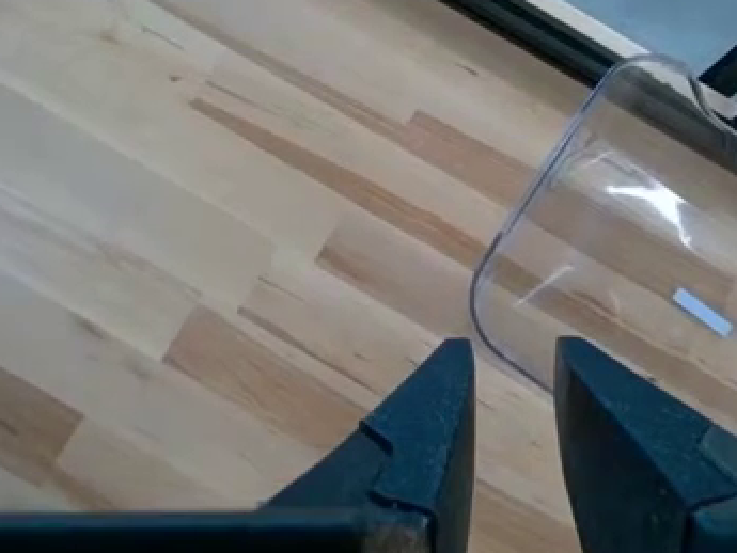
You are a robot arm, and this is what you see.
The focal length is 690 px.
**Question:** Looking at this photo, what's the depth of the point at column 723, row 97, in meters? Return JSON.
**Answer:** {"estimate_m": 0.409}

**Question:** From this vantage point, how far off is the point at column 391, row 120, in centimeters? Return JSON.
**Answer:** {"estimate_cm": 42.6}

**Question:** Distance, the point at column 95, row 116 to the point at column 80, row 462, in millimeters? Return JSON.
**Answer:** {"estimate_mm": 199}

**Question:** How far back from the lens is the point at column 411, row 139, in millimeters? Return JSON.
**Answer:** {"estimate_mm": 424}

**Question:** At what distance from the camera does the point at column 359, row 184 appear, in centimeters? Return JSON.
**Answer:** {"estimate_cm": 42.1}

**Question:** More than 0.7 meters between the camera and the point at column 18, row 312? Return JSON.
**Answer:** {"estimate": false}

